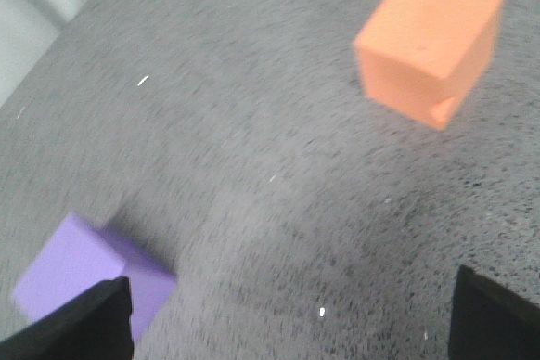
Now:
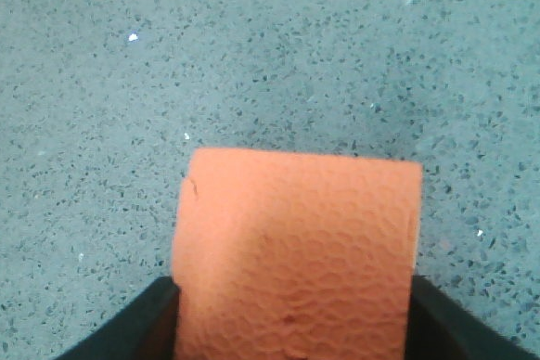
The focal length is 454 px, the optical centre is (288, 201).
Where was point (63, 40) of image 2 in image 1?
out of view
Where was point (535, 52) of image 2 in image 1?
out of view
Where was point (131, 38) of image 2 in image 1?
out of view
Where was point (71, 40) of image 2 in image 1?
out of view
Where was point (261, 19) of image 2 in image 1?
out of view
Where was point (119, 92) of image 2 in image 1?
out of view
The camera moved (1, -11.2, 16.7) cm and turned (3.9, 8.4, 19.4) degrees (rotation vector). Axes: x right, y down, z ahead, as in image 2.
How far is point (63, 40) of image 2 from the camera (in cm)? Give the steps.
Same point in image 1: out of view, so can't triangulate
Depth ≈ 23.7 cm
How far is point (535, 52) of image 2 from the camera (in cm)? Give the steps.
Same point in image 1: out of view, so can't triangulate
Depth ≈ 16.7 cm
